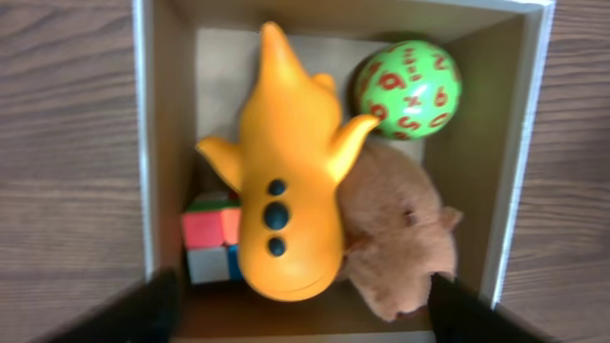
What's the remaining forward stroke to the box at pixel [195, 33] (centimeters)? 16.6 centimeters.
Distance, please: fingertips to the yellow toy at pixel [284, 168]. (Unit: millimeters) 71 millimeters.
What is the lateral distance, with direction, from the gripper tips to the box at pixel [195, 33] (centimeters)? 7.7 centimeters to the left.
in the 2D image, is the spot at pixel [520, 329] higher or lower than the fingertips Lower.
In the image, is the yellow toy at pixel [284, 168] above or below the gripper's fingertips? Above.
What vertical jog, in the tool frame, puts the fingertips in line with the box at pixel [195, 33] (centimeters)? 6.5 centimeters up.
